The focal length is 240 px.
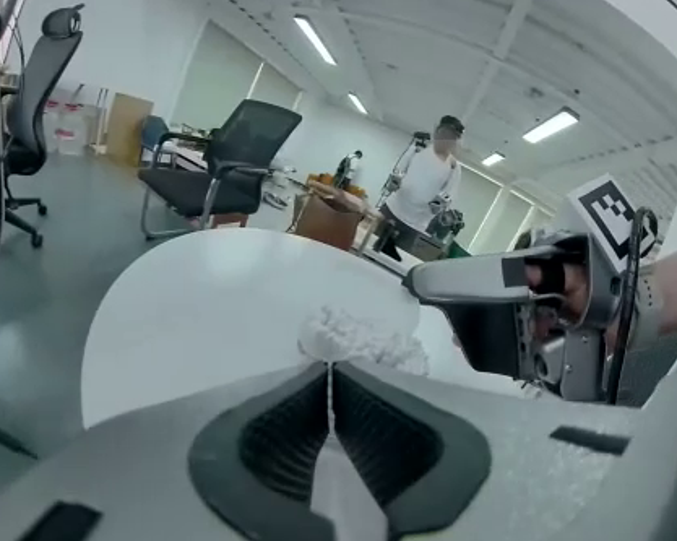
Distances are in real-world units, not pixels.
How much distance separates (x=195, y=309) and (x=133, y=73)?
13.219ft

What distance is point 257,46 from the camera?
128.92 inches

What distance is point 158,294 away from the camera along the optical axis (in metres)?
0.174

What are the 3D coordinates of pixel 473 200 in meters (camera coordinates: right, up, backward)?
(2.841, 1.409, -4.681)

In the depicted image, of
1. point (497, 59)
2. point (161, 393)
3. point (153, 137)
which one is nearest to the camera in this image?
point (161, 393)

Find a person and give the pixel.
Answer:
(429, 177)

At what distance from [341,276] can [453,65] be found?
3.474m

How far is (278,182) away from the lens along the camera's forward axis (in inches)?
215.80

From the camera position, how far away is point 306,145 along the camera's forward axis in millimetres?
5102

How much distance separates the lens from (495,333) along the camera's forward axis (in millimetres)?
177

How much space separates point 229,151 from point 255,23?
4046 mm

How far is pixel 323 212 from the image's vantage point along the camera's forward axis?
968 millimetres

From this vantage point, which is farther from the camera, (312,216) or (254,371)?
(312,216)

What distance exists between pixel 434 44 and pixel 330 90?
3197 millimetres

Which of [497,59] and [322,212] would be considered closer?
[322,212]

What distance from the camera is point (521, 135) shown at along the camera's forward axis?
10.210 ft

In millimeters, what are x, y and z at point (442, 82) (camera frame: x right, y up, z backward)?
(1558, 2690, -2828)

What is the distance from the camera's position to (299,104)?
4.761 metres
